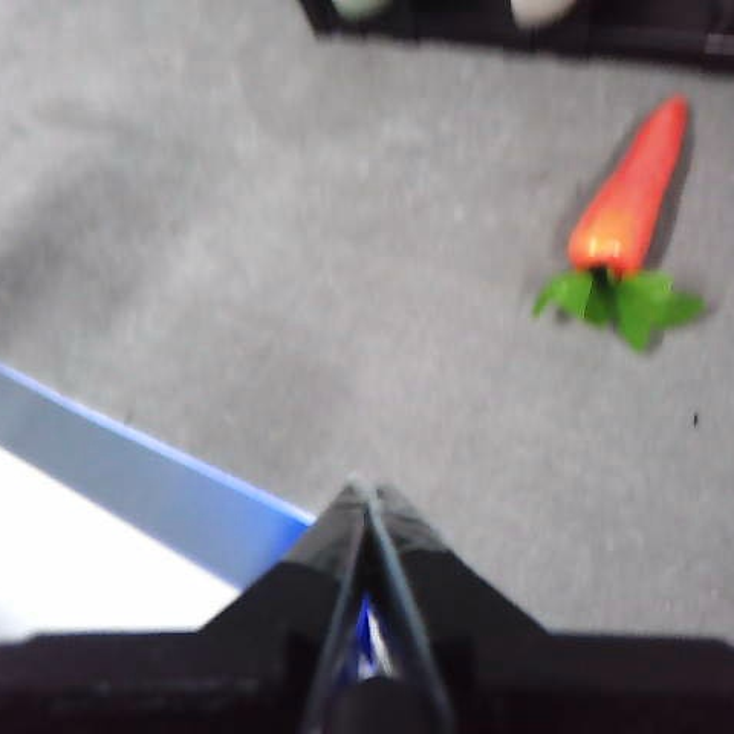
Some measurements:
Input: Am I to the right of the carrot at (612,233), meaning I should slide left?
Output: no
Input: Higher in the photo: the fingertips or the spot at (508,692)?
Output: the fingertips
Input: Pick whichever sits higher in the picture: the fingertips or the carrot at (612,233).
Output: the carrot at (612,233)
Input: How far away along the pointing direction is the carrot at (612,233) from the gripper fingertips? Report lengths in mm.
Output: 258 mm
